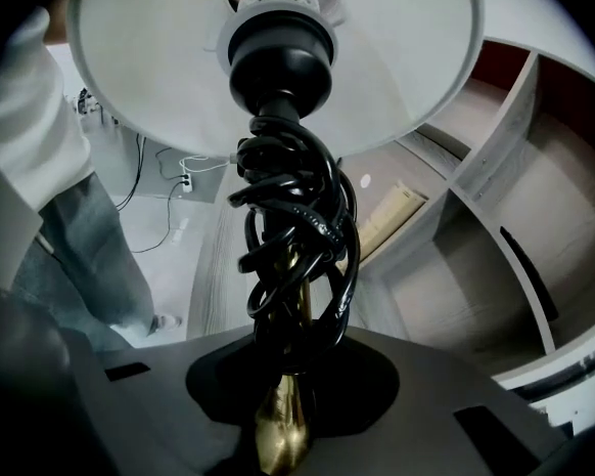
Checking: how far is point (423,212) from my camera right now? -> Roughly 207 mm from the viewpoint.
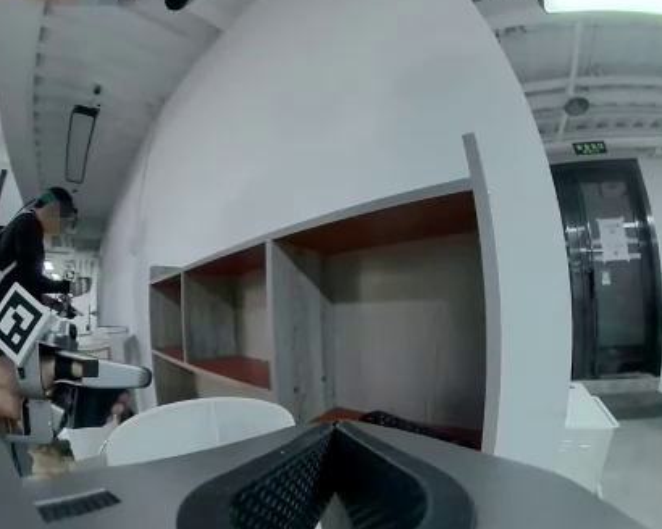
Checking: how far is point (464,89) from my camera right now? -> Roughly 331 mm from the viewpoint.
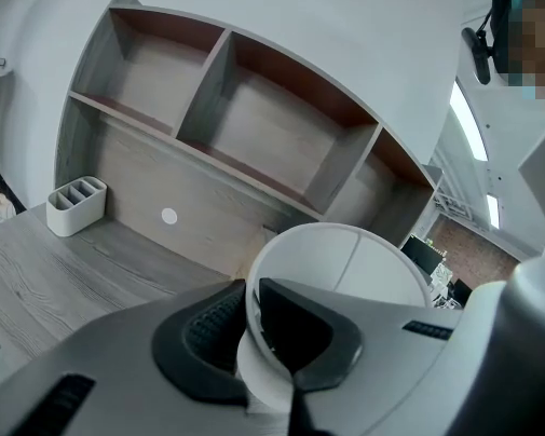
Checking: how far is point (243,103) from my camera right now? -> Roughly 329 mm from the viewpoint.
